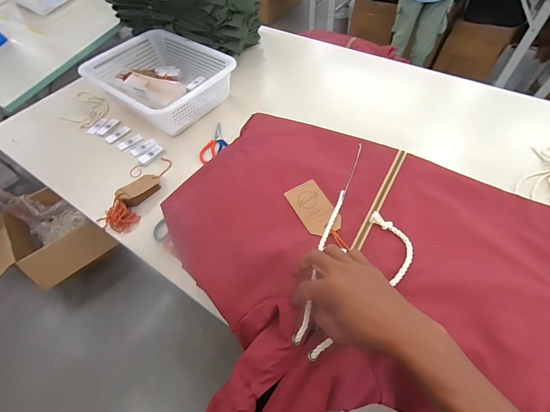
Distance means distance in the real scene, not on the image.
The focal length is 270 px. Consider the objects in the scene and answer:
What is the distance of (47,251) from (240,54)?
121.8 centimetres

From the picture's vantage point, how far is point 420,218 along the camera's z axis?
411 millimetres

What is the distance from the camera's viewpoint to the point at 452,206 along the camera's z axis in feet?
1.372

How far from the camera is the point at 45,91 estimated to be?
1.156m

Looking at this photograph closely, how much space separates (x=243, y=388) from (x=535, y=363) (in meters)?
0.335

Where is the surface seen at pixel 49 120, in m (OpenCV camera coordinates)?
(-0.819, -0.311, 0.979)

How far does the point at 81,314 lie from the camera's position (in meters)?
1.388

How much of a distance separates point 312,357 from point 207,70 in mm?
1031

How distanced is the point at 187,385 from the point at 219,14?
59.21 inches

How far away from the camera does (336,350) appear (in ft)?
1.094

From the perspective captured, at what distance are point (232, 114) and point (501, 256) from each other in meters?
0.853

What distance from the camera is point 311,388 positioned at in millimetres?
320

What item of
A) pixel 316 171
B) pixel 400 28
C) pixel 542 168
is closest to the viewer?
pixel 316 171

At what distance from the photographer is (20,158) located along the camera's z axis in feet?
2.848

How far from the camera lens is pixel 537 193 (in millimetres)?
717

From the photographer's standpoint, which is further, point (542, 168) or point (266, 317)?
point (542, 168)

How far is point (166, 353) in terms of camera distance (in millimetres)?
1207

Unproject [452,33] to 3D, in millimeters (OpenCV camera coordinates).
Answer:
(1292, -1256, 1961)

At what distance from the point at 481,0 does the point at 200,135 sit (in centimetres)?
228.4

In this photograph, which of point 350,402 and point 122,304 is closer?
point 350,402

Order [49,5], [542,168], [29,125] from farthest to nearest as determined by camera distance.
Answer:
[49,5]
[29,125]
[542,168]

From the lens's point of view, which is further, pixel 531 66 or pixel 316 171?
pixel 531 66

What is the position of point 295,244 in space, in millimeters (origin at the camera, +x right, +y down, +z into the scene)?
(30, 57, 402)
